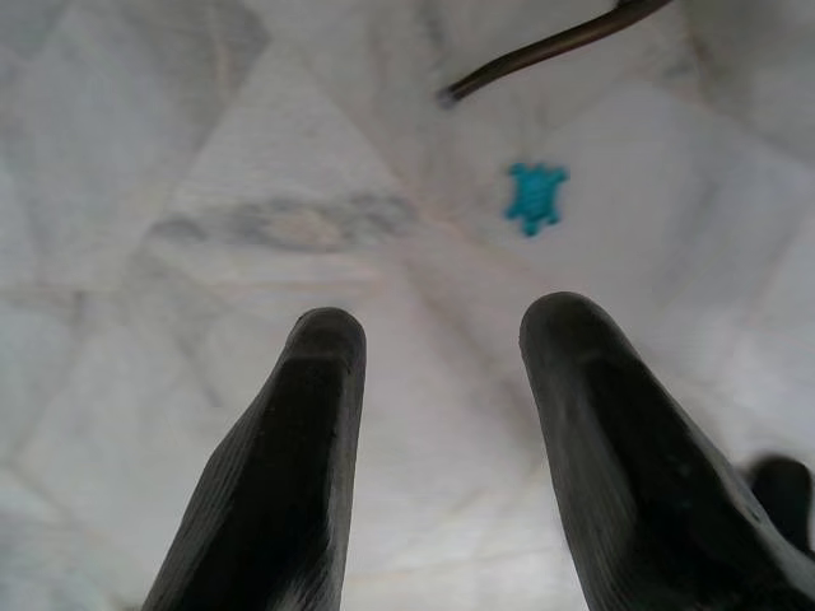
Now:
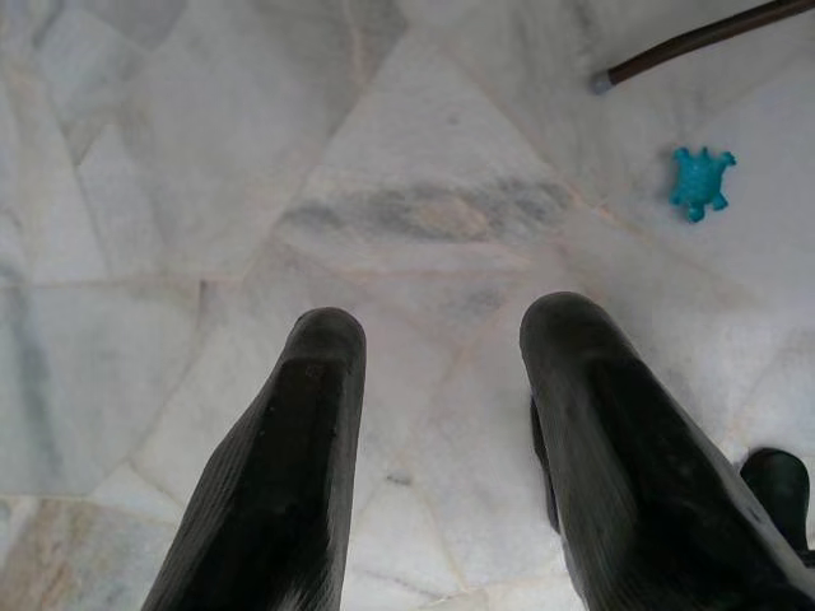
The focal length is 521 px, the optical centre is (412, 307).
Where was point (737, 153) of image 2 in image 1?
[570, 169]
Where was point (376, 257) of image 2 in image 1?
[237, 269]
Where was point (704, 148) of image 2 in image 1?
[540, 163]
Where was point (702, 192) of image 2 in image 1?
[540, 207]
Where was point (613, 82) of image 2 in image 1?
[457, 97]
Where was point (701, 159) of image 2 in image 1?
[537, 174]
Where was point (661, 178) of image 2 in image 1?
[503, 193]
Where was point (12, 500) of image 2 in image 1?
out of view
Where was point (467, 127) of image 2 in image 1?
[324, 142]
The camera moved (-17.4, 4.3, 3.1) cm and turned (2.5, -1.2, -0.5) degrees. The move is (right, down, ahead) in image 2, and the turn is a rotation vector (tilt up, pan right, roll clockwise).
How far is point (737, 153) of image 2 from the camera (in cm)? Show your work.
Match in image 1: (570, 169)
Lens distortion: small
With the camera's turn undone = (570, 169) rotated by (-2.5, 1.2, 0.5) degrees = (581, 194)
Parallax in x = 581 − 737 = -156 px
Pixels from centre = 581 − 412 = 169 px
Depth = (focal length × move right − pixels from centre × move ahead) / parallax = (521 × (-17.4) − 169 × 3.1) / (-156) = (-9065.4 − 523.9) / (-156) = -9589.3 / (-156) = 61.5 cm
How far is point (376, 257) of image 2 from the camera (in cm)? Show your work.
Match in image 1: (237, 269)
Lens distortion: small
With the camera's turn undone = (237, 269) rotated by (-2.5, 1.2, 0.5) degrees = (250, 291)
Parallax in x = 250 − 376 = -126 px
Pixels from centre = 250 − 412 = -162 px
Depth = (focal length × move right − pixels from centre × move ahead) / parallax = (521 × (-17.4) − (-162) × 3.1) / (-126) = (-9065.4 − (-502.2)) / (-126) = -8563.2 / (-126) = 68.0 cm
